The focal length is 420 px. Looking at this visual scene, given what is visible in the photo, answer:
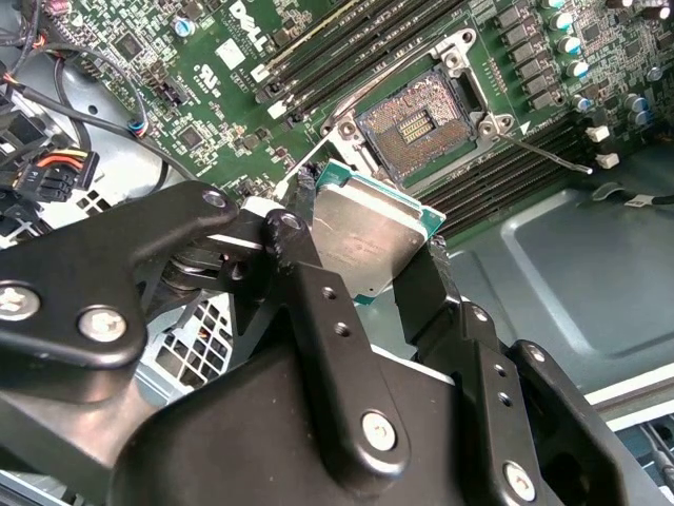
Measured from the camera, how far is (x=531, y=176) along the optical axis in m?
0.27

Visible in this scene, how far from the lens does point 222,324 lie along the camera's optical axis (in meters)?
0.34

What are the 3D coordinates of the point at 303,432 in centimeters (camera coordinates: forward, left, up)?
(6.5, 0.5, -2.9)

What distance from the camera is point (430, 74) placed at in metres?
0.24

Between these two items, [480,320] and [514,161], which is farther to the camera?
[514,161]

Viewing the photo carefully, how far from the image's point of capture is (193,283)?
0.361ft

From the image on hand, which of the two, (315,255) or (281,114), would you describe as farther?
(281,114)

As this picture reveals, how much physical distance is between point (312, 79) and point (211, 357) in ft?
0.68

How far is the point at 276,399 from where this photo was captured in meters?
0.07

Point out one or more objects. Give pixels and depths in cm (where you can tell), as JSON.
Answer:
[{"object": "thin locking lever", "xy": [548, 154]}, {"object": "cpu", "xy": [363, 233], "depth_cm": 14.8}]

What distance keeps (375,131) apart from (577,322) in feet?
0.50

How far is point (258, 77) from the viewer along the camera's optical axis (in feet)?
0.73

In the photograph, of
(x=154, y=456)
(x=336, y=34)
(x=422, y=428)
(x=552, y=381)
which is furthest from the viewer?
(x=336, y=34)

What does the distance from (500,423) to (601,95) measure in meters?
0.24

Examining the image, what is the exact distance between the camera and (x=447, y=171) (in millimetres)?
269

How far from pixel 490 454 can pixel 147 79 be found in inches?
10.24

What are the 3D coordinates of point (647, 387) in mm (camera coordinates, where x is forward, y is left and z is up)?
(158, -120, -52)

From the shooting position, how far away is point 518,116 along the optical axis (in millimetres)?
252
